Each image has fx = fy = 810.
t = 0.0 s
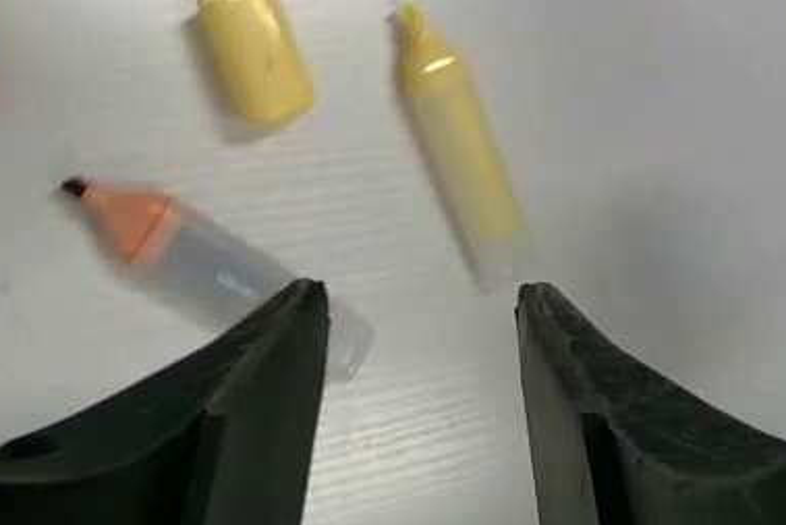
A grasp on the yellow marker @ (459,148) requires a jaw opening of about 26 millimetres.
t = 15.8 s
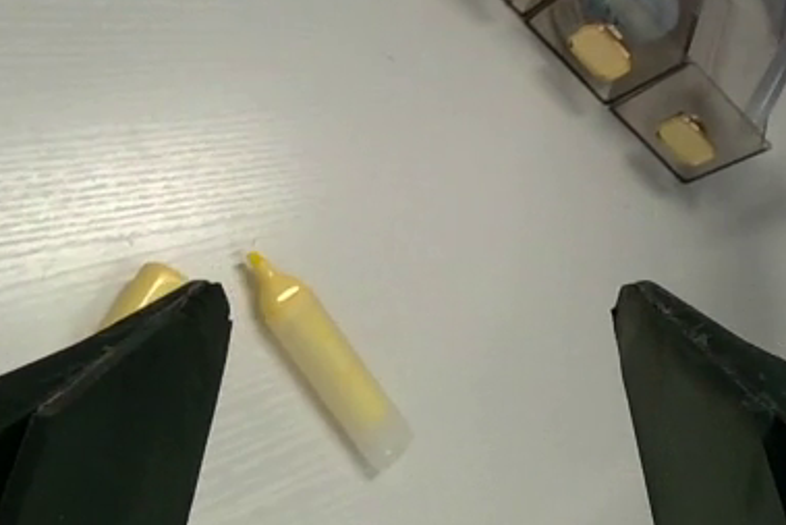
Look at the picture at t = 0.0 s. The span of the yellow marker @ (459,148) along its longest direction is 100 millimetres.
